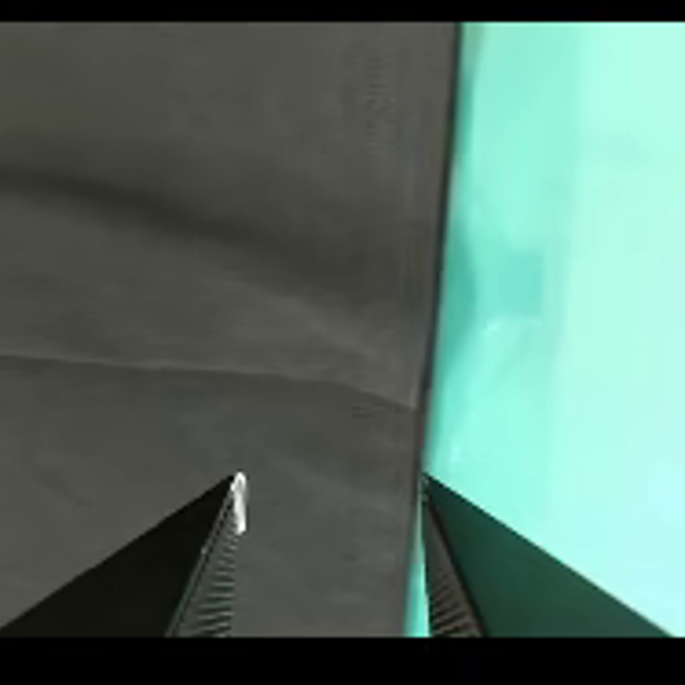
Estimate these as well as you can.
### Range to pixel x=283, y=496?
Its depth is about 31 cm.

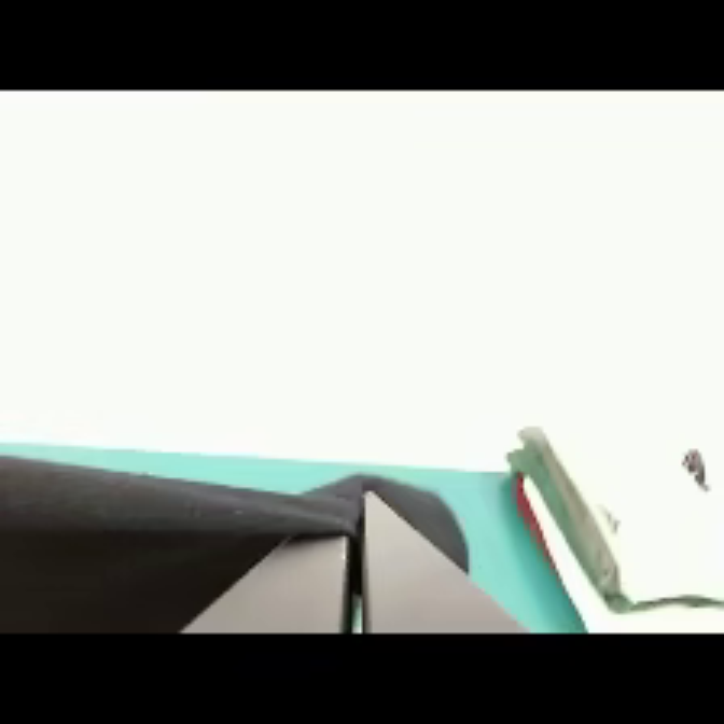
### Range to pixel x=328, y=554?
Its depth is about 13 cm.

